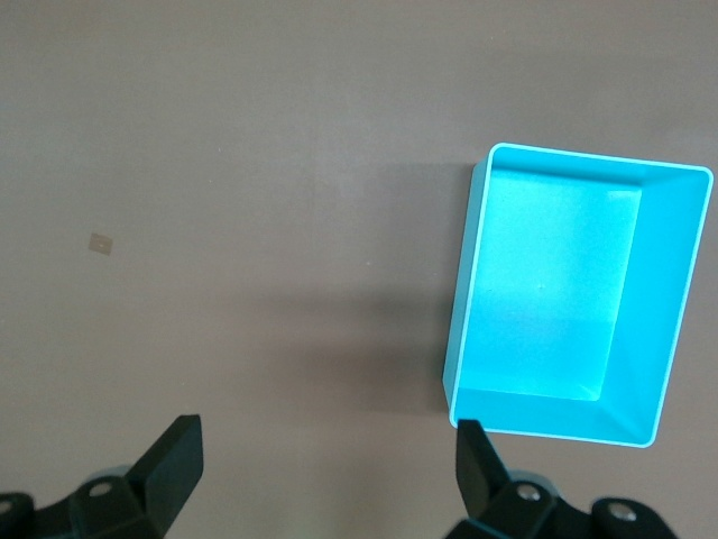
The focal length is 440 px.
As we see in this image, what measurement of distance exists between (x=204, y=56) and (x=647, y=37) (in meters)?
0.536

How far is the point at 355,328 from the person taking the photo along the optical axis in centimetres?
57.1

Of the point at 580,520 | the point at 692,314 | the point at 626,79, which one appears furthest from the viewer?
the point at 692,314

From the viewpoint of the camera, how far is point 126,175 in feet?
1.788

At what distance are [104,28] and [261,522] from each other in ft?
2.226

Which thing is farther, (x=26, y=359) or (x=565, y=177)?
(x=26, y=359)

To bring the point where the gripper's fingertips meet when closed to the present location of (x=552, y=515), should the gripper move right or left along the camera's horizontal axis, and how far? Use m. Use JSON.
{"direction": "right", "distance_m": 0.055}

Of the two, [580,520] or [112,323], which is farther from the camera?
[112,323]

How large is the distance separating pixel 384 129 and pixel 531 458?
481 mm

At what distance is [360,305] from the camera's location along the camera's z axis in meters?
0.567

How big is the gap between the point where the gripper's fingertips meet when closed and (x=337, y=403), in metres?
0.439

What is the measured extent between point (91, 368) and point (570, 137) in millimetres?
692

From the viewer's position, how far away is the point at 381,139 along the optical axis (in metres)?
0.538

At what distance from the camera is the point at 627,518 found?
0.093m

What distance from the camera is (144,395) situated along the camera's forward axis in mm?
586

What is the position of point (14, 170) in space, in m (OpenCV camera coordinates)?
(-0.440, -0.128, 0.544)

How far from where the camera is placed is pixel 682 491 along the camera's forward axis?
595mm

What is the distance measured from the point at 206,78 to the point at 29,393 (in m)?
0.485

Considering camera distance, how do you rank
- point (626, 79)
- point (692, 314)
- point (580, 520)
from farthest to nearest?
point (692, 314) > point (626, 79) > point (580, 520)

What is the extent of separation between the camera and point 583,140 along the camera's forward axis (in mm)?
536

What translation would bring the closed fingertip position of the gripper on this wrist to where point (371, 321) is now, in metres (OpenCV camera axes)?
(0.024, 0.006, 0.406)

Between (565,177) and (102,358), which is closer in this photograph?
(565,177)

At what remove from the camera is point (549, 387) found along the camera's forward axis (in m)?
0.583

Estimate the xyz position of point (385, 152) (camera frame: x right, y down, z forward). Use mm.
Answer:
(29, -148, 540)

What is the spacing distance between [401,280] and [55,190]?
0.456 meters

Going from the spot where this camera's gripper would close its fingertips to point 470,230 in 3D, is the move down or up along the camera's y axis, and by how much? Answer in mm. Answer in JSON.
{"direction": "up", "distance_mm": 107}

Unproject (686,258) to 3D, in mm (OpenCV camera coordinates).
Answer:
(347, -13, 461)
